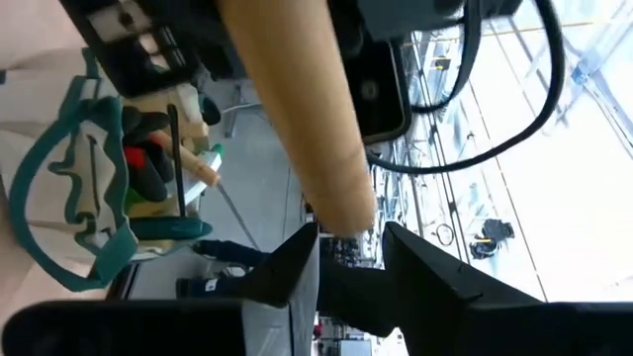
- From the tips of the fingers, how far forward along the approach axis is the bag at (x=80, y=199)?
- 131mm
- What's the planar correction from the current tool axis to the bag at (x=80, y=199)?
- 198mm left / 46mm down
